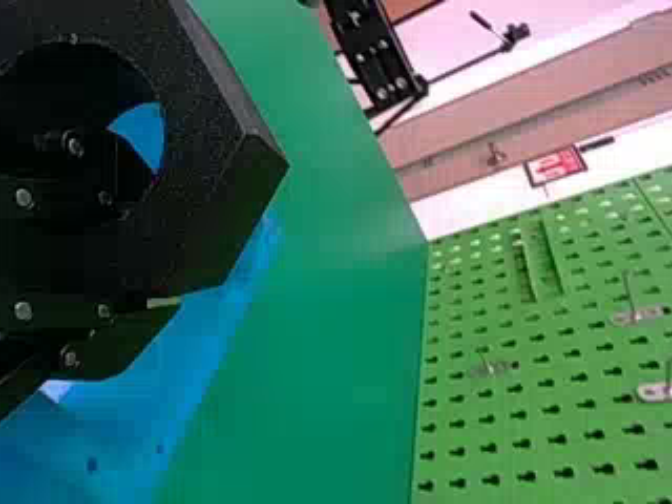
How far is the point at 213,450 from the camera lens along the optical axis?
0.389 meters

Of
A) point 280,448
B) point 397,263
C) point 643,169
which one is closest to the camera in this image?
point 280,448

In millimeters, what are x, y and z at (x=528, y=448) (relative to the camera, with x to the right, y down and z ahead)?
(284, 290, 647)

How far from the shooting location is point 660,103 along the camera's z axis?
4.567 ft

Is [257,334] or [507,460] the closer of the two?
[257,334]

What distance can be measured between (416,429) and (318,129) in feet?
1.805

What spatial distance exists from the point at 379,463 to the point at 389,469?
0.033 meters

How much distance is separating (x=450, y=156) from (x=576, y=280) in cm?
106.9

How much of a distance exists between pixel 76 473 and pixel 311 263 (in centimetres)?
46.4

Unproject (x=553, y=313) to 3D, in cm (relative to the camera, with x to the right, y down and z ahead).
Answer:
(39.6, 11.3, 80.0)

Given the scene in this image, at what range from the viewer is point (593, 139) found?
1.426 meters

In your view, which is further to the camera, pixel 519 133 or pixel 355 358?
pixel 519 133

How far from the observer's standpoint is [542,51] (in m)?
2.230

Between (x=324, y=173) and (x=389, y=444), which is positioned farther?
(x=324, y=173)

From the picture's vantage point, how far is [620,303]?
0.743 meters

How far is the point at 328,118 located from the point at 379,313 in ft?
1.288

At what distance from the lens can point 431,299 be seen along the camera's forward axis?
3.303 ft

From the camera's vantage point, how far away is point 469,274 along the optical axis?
1.014 metres

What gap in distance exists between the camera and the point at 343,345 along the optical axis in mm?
638

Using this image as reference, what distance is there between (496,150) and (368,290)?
114.1 cm

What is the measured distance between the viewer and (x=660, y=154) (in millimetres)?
1192

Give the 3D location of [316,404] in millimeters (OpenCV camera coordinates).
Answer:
(-23, 180, 537)

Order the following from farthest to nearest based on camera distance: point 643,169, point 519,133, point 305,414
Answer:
point 519,133 → point 643,169 → point 305,414
